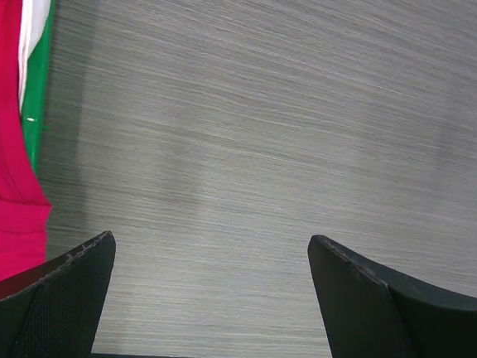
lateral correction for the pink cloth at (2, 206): left
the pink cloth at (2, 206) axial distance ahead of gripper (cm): 5
